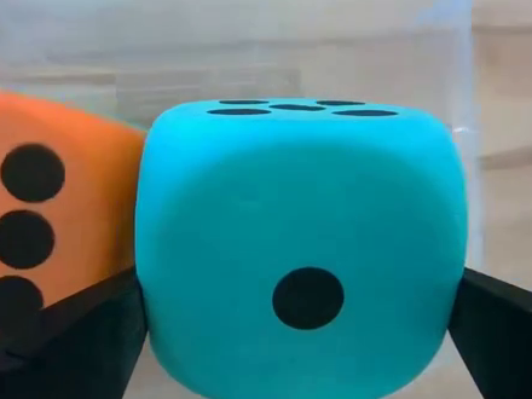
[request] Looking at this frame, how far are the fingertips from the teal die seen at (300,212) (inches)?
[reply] approximately 1.2 inches
